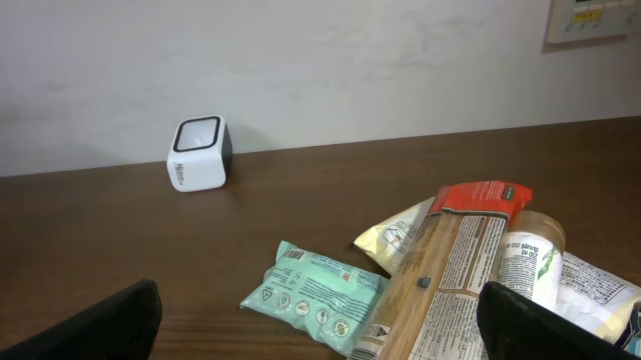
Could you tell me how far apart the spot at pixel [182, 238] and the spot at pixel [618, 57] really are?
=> approx 72.1 centimeters
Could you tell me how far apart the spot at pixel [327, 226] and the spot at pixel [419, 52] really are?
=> approx 33.9 centimeters
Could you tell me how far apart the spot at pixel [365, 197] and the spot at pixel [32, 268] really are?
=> approx 44.3 centimeters
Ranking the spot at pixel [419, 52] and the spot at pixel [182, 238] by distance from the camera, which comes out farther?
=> That would be the spot at pixel [419, 52].
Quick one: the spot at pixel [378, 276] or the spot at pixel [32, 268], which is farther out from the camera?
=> The spot at pixel [32, 268] is the farther one.
